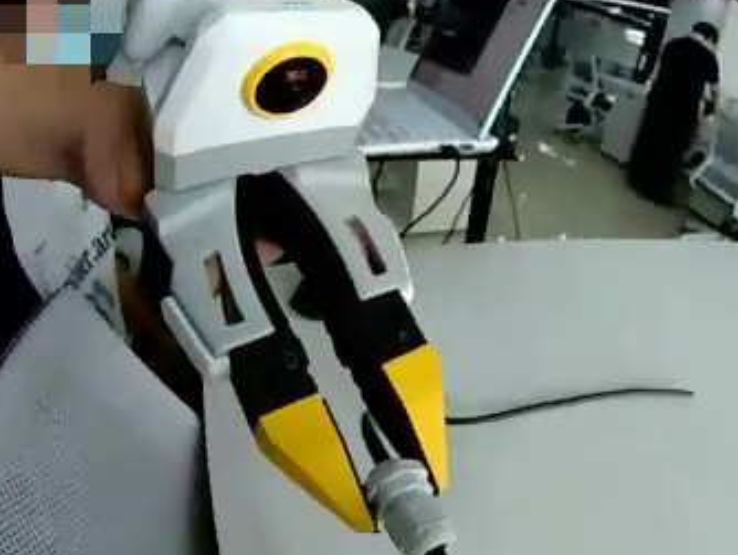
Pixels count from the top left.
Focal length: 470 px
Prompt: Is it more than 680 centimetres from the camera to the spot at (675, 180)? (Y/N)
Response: N.

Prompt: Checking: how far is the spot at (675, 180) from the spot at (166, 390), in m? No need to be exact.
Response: About 3.42 metres.

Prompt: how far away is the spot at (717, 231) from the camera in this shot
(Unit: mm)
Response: About 2158 millimetres.

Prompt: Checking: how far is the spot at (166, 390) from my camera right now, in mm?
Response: About 350 millimetres.

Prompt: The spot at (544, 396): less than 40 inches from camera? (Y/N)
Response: Y.

